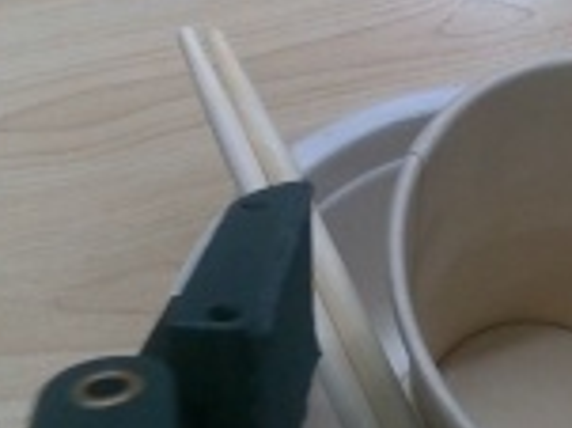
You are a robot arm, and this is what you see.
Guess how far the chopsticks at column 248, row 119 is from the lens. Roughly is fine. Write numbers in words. fourteen centimetres
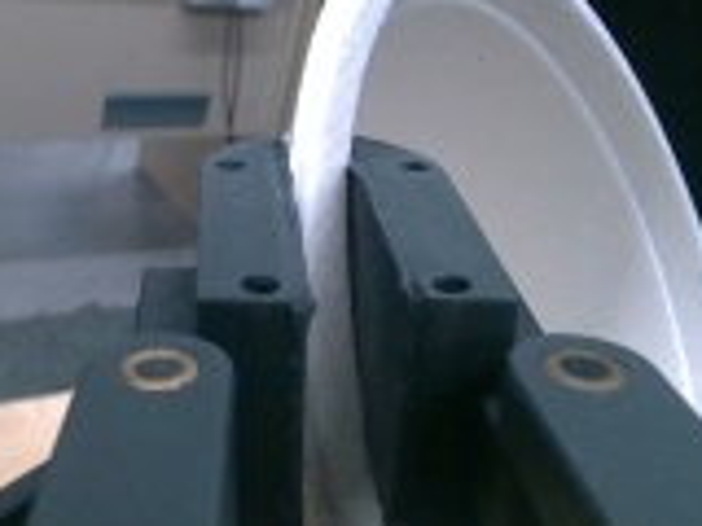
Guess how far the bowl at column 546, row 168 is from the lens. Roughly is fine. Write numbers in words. twenty-two centimetres
